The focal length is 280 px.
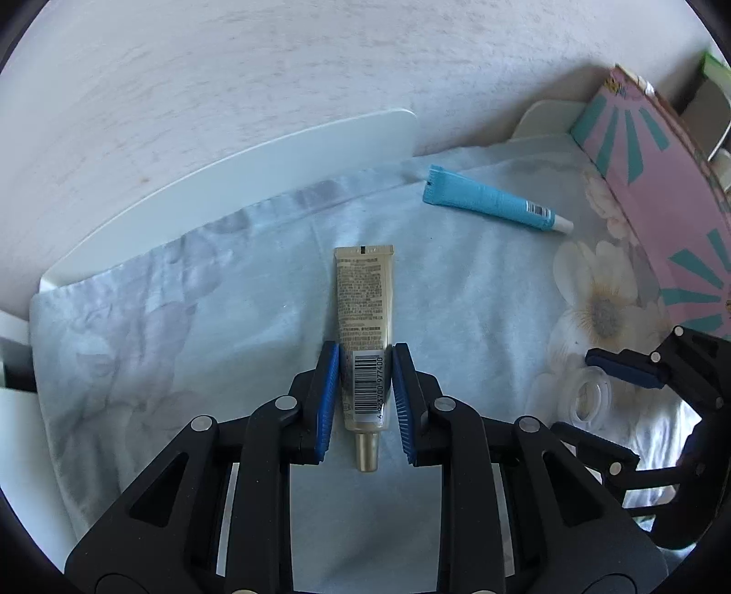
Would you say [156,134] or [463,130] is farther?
[463,130]

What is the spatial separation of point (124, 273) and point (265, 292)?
11.7 centimetres

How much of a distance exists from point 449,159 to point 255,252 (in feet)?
0.49

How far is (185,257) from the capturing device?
152 mm

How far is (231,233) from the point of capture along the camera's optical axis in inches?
6.25

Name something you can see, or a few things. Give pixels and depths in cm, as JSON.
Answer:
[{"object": "wall", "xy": [320, 69], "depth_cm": 11.5}, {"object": "white panel", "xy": [229, 183], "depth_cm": 15.4}]

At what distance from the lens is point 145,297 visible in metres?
0.14

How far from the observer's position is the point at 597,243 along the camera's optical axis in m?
0.17

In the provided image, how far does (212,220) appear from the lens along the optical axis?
0.17 metres

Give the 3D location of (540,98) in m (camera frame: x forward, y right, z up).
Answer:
(0.176, 0.161, 0.177)

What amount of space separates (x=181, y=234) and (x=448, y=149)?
21.9cm

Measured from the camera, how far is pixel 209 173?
0.14 m

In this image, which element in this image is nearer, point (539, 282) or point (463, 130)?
point (539, 282)

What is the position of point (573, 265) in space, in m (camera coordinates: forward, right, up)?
(0.158, 0.146, 0.017)

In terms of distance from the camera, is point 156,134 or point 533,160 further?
point 533,160

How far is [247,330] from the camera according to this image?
0.14 meters

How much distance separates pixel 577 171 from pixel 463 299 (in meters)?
0.20

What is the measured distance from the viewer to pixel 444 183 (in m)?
0.16
